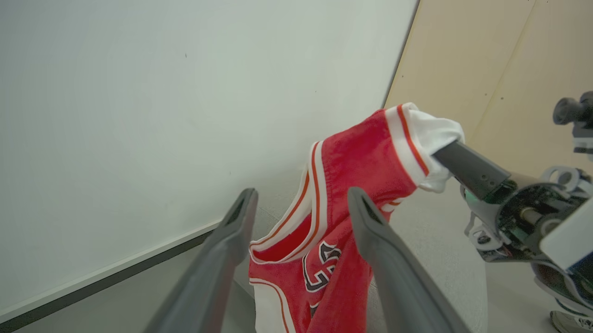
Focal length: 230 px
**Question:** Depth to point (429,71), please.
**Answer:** 51.7 inches

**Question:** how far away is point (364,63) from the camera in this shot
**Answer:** 47.1 inches

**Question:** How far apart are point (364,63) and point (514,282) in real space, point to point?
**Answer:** 48.0 inches

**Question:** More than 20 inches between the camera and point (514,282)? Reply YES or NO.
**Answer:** YES

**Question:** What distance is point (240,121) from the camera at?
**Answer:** 28.4 inches

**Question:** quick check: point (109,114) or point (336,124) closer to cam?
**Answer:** point (109,114)

